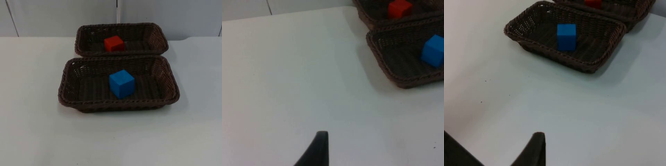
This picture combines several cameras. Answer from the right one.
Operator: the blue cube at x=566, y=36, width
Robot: 4.9 cm
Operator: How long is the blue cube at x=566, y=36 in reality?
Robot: 6.9 cm
